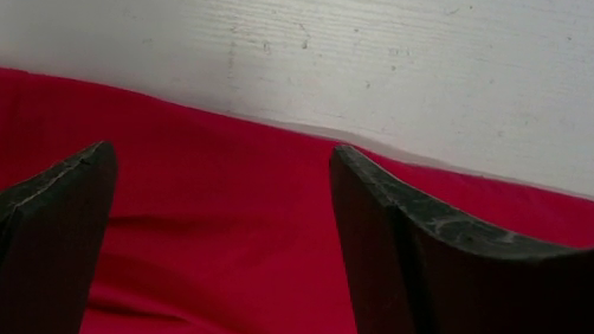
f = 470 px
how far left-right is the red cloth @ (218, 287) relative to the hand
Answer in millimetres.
3 millimeters left.
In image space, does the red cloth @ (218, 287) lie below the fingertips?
Yes.
